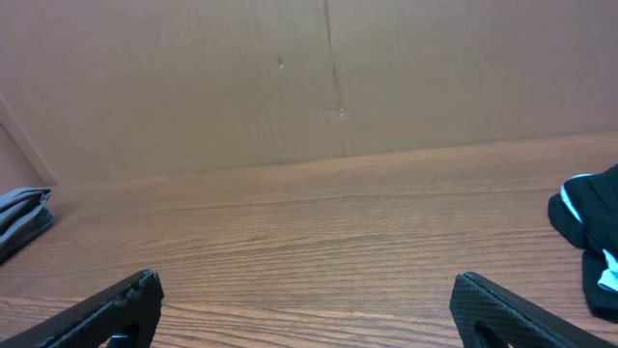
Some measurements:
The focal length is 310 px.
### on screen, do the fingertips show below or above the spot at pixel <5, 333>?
above

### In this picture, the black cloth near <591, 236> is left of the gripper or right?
right

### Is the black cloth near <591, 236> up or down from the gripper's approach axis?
down

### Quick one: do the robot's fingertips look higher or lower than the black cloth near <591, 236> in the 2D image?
lower

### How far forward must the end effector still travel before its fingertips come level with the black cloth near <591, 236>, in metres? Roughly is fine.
0.18

